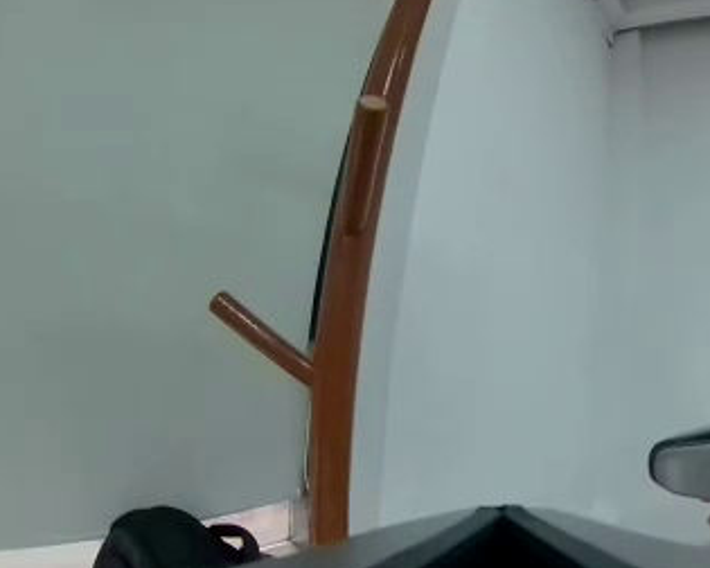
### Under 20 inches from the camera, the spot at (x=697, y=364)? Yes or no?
No

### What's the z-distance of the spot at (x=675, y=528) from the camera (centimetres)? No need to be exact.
67 centimetres

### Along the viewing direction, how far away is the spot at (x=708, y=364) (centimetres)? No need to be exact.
76 centimetres

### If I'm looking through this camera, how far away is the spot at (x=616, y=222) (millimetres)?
1154 millimetres

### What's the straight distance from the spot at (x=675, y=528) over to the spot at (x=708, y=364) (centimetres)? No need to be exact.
69 centimetres

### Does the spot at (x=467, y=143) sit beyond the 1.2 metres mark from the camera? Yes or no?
No

